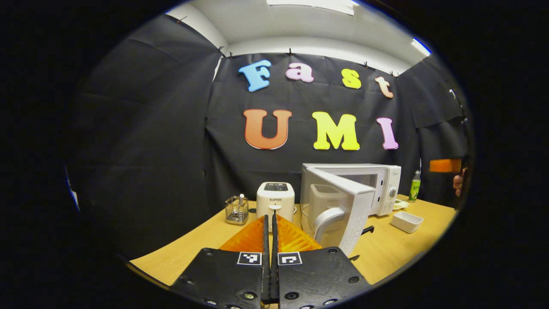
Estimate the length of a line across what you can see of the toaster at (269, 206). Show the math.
Real span ≈ 10.8 cm
Opposite edges: (256, 206), (294, 206)
Apparent span = 294 − 256 = 38 px
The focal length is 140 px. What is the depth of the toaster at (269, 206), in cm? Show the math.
Depth = focal length × real span / apparent span = 140 × 10.8 / 38 = 39.8 cm
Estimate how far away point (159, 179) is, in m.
0.485
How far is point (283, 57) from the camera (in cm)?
85.0
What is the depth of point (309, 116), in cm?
83.0
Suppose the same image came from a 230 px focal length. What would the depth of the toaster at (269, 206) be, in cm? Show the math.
Depth = focal length × real span / apparent span = 230 × 10.8 / 38 = 65.4 cm
